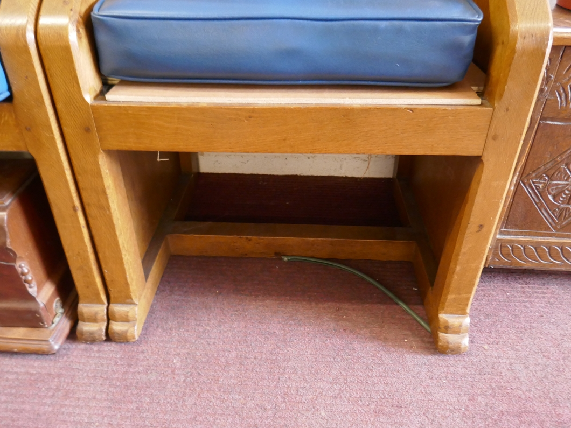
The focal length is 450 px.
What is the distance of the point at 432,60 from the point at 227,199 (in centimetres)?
82

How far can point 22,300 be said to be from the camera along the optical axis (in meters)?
0.85

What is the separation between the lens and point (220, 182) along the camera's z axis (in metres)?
1.44

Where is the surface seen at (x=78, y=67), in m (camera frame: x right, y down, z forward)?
(-0.29, -0.21, 0.64)

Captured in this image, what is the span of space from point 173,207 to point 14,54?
60 cm

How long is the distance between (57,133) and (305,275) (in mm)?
611

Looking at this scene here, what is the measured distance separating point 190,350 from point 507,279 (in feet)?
2.44

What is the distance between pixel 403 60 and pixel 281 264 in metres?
0.60

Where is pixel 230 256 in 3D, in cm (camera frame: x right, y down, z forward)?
(-14, 11, 113)

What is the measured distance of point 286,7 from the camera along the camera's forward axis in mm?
644

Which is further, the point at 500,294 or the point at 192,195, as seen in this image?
the point at 192,195

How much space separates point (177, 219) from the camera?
117 cm

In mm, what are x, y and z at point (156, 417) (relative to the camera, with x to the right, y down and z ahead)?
(-220, 348, 774)

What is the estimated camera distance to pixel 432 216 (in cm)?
105

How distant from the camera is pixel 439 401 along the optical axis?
804 mm

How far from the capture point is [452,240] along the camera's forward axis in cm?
83

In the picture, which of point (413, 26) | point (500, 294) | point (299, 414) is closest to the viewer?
point (413, 26)

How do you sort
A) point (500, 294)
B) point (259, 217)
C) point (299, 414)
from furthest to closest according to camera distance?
point (259, 217)
point (500, 294)
point (299, 414)

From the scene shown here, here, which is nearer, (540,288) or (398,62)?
(398,62)

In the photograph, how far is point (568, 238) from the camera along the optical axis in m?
0.96

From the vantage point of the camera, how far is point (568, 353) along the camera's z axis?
0.90 metres

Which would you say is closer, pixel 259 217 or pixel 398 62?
pixel 398 62

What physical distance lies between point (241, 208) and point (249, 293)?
0.35 meters
